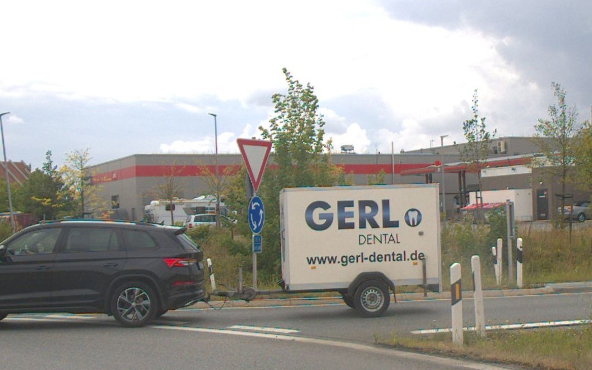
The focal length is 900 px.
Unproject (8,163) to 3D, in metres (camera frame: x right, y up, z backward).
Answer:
(-16.52, 1.17, -53.66)

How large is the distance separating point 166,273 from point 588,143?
2513 cm

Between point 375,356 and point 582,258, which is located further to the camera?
point 582,258

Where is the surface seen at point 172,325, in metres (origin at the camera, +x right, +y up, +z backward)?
(-1.96, -2.14, -14.54)

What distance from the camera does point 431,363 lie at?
9.45 m

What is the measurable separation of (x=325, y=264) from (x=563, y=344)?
560 centimetres

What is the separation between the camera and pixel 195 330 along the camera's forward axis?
1367 cm

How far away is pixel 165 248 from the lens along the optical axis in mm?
14616

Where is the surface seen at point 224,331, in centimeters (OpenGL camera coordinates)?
(-104, -205, -1327)

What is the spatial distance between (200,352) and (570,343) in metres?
4.34

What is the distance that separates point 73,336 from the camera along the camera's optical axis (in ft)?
44.2

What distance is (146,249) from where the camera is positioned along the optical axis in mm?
14627

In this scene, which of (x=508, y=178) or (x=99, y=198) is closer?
(x=99, y=198)

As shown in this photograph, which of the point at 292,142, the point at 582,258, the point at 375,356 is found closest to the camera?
the point at 375,356

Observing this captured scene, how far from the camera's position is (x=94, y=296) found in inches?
568

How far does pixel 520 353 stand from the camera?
9608 millimetres

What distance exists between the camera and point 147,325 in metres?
14.4

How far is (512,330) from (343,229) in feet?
13.2

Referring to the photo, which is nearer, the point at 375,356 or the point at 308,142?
the point at 375,356

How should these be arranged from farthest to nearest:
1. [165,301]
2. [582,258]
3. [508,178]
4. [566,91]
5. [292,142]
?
[508,178] > [566,91] > [292,142] > [582,258] > [165,301]

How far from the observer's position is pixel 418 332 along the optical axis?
12056 mm

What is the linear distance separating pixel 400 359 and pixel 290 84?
24532 mm

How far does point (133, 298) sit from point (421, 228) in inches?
188
